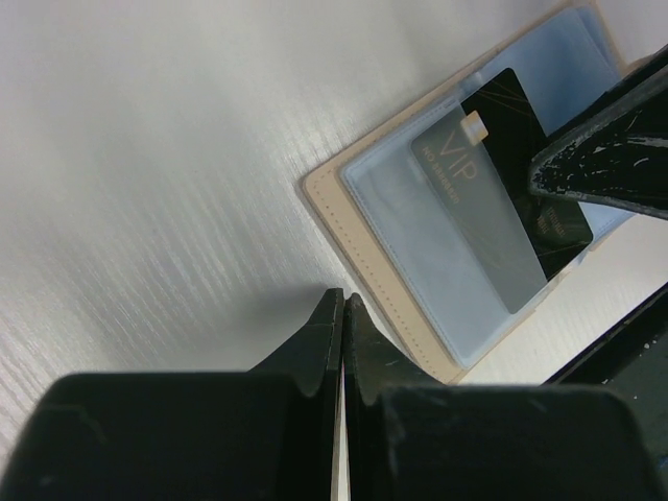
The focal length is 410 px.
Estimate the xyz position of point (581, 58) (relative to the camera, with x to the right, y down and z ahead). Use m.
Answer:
(0.106, -0.084, 0.177)

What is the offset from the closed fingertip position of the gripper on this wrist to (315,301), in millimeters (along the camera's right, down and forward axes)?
(-10, -1, 0)

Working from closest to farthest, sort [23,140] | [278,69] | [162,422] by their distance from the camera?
[162,422] < [23,140] < [278,69]

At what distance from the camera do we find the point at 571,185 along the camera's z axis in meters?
0.15

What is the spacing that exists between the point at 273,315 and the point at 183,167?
2.30 inches

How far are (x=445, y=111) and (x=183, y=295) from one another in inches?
4.65

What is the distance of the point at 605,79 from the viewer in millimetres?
182

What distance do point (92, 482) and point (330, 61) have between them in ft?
0.47

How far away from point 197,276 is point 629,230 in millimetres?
205

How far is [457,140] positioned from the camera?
15.8 centimetres

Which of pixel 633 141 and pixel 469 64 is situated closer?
pixel 633 141

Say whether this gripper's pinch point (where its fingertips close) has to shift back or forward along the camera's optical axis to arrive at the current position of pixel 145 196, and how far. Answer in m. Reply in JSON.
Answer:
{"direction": "back", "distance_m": 0.021}

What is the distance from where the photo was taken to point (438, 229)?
0.516ft

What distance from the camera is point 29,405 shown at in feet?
0.40

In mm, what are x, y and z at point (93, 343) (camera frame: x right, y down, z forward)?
(-77, 29, 126)

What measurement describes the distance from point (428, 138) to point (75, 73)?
0.388 ft

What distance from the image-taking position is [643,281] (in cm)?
20.9

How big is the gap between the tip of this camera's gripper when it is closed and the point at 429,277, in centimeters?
3.6

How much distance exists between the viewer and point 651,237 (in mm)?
208

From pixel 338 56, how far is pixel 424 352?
0.381ft

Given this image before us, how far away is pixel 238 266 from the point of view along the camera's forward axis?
13.9 cm

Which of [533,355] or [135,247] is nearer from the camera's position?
[135,247]

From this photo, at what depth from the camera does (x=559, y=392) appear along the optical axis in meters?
0.03

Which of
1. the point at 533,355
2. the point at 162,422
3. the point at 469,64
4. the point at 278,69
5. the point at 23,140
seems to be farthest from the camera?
the point at 533,355

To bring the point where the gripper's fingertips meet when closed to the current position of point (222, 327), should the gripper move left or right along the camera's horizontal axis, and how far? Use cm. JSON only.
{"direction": "left", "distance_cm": 4.1}

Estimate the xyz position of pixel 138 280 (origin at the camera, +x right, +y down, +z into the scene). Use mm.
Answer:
(-64, 9, 129)

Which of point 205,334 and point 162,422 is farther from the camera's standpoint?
point 205,334
